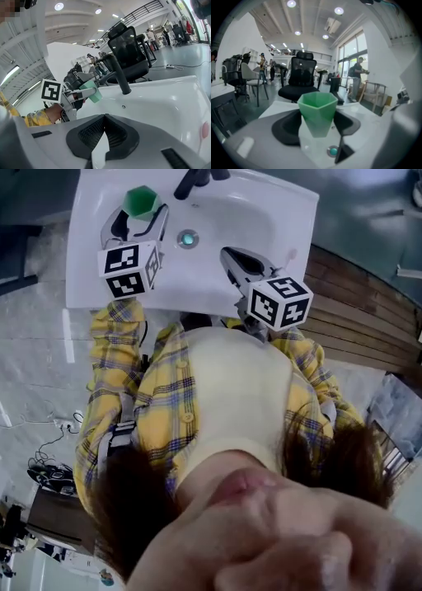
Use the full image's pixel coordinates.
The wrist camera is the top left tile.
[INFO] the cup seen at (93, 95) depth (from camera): 9.2 inches
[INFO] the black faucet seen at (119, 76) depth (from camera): 9.5 inches
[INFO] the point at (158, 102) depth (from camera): 5.6 inches
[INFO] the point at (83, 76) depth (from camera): 53.7 inches
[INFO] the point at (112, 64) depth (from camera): 9.1 inches
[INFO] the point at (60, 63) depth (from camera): 94.8 inches
